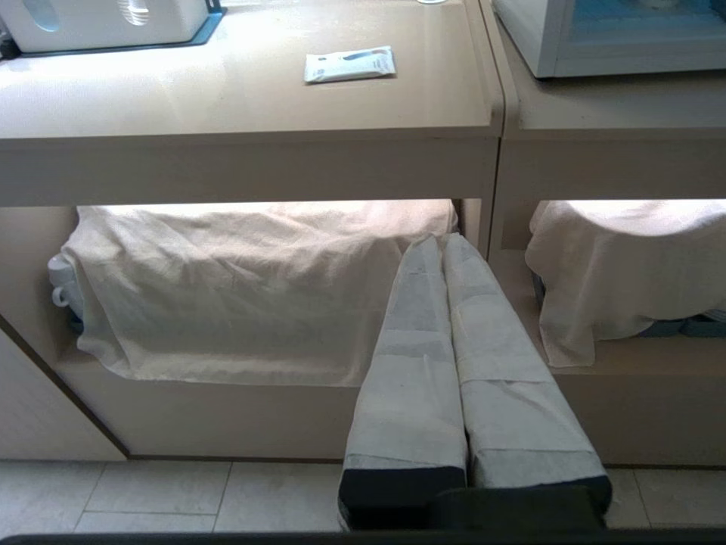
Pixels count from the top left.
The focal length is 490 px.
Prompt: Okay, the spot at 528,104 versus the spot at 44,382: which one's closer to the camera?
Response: the spot at 528,104

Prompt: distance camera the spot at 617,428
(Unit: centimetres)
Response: ~99.7 centimetres

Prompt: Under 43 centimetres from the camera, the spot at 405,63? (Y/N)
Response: N

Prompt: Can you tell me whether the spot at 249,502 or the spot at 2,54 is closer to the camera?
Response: the spot at 2,54

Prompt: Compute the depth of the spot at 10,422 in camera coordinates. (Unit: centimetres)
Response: ~114.7 centimetres

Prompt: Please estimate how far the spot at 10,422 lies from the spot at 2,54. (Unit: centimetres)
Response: ~78.5 centimetres

